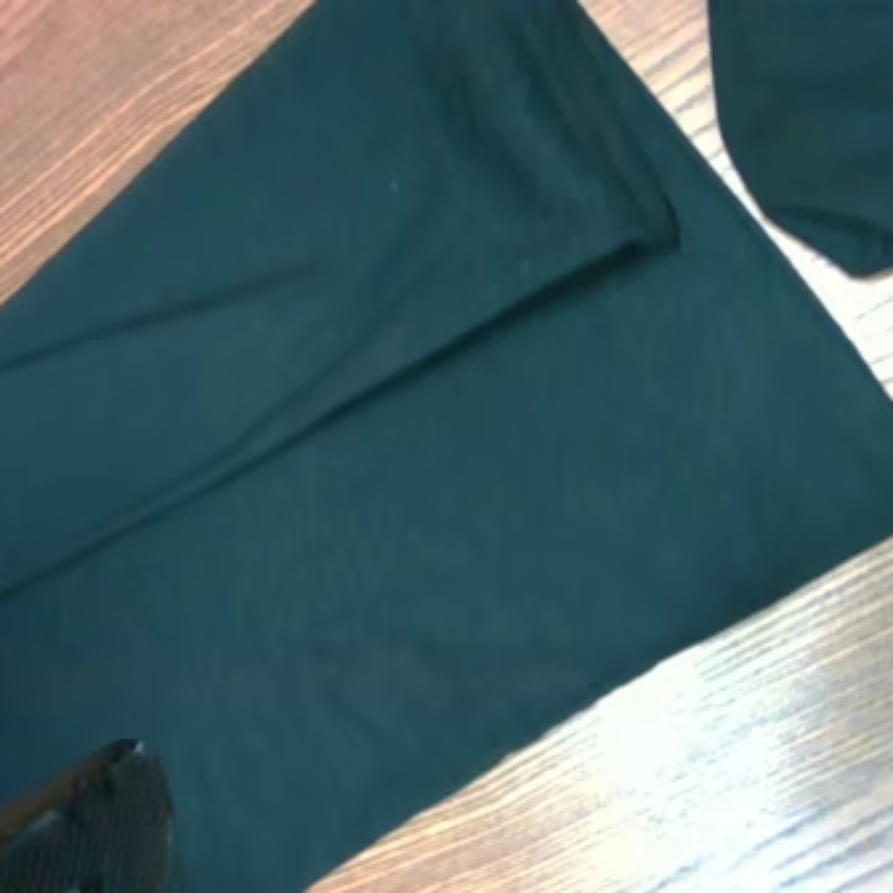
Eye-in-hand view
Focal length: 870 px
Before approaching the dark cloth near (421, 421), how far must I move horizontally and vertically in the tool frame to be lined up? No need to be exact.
The gripper should go 6 centimetres left and 6 centimetres down.
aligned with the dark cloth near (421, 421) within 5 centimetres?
no
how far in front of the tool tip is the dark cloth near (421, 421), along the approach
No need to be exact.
The dark cloth near (421, 421): 27 centimetres.
